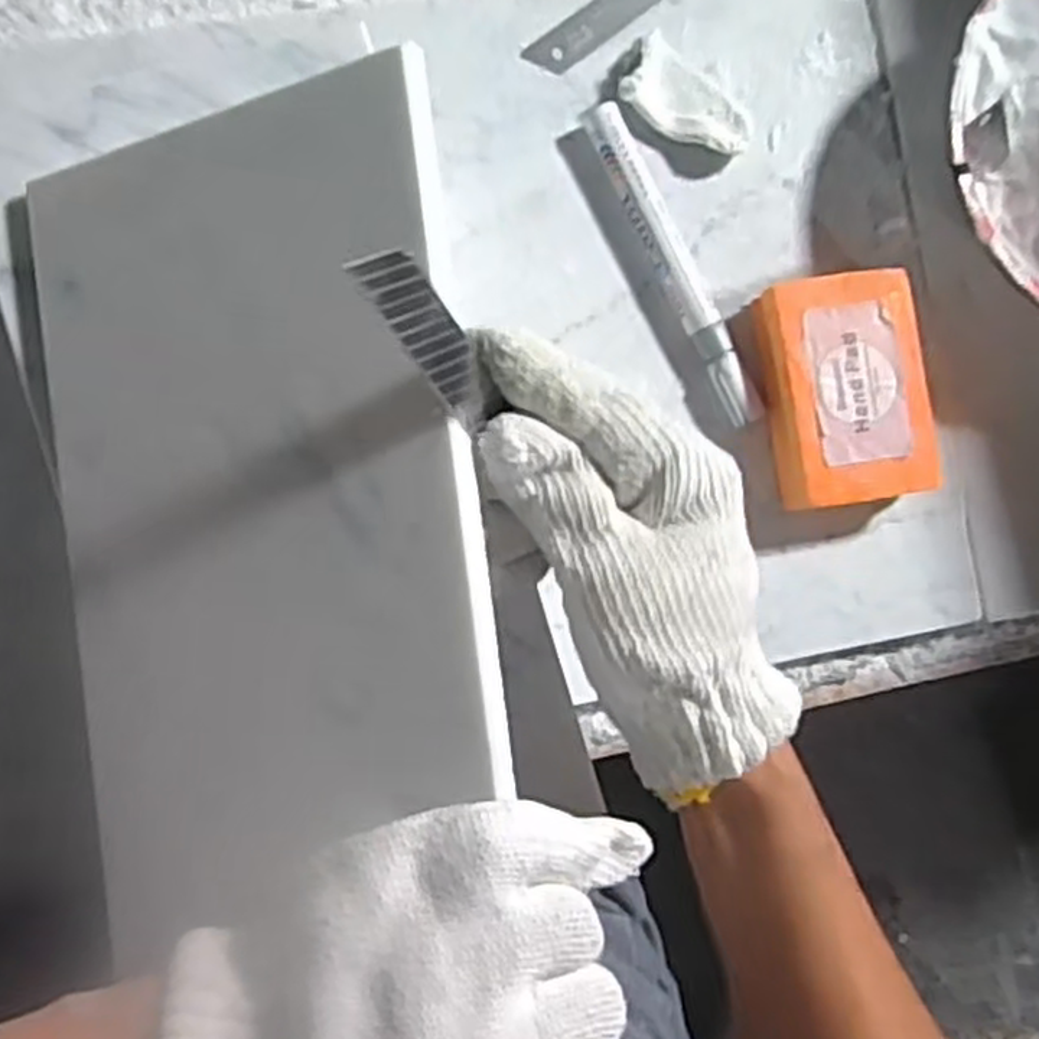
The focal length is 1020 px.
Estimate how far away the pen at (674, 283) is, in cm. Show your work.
Edge pixels: (594, 106), (752, 423)
Physical span across the view: about 14.8 cm
Apparent span = sqrt((752 - 594)^2 + (423 - 106)^2) = 354 px
Distance = focal length * physical span / apparent span = 1020 * 14.8 / 354 = 42.6 cm
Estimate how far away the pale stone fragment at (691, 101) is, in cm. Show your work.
Edge pixels: (637, 49), (748, 146)
Physical span across the view: about 6.3 cm
Apparent span = sqrt((748 - 637)^2 + (146 - 49)^2) = 147 px
Distance = focal length * physical span / apparent span = 1020 * 6.3 / 147 = 43.7 cm
